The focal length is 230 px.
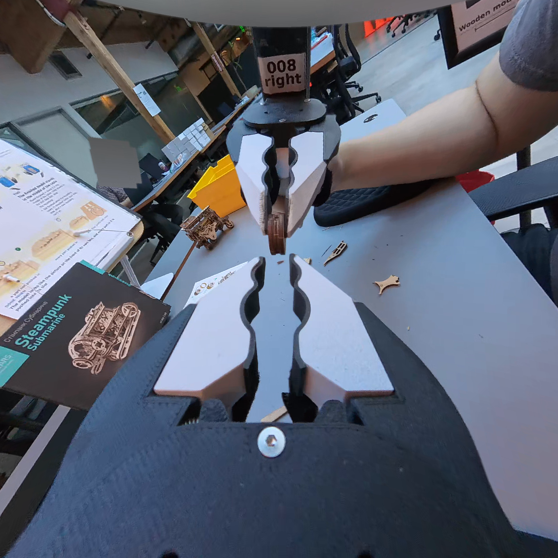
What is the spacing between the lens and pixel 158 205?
2.73m

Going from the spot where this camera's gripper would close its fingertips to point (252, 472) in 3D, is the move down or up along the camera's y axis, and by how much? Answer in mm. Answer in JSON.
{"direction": "down", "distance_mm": 52}

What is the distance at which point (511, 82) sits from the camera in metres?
0.24

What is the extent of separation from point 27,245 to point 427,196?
644 millimetres

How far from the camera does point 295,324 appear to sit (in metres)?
0.29

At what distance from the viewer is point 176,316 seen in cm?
8.9

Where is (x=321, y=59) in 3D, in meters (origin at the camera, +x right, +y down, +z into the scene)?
(0.246, -1.260, 1.345)

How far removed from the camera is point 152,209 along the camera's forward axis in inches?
105.59

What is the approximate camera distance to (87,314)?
1.214ft

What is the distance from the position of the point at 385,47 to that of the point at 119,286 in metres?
6.32

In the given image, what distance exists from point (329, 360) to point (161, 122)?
536.0cm

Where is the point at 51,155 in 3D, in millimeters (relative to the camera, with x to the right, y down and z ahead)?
(-3678, -1993, 3781)

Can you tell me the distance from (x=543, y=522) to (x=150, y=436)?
0.20 metres

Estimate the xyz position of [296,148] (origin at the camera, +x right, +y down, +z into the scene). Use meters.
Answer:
(0.013, -0.097, 0.174)

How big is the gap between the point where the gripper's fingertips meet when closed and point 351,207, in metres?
0.25

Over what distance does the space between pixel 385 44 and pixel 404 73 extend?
8.111 feet

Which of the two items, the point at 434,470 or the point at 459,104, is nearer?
the point at 434,470

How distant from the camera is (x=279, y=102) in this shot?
0.21m

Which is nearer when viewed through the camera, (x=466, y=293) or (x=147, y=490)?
(x=147, y=490)

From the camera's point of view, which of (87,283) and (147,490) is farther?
(87,283)

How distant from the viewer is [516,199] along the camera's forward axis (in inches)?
14.67

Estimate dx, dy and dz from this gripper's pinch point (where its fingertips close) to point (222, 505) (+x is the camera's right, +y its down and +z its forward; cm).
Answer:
(-0.9, 5.5, -11.1)

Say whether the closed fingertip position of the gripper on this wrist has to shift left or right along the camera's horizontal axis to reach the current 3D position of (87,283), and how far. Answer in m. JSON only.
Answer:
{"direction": "left", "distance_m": 0.315}

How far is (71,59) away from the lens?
4.45 metres

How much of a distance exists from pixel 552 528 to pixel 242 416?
21.8cm

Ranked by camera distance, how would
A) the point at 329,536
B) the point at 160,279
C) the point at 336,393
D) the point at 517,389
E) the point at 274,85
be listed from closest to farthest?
1. the point at 329,536
2. the point at 336,393
3. the point at 517,389
4. the point at 274,85
5. the point at 160,279

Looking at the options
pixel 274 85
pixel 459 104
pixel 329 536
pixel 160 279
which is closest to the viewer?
pixel 329 536
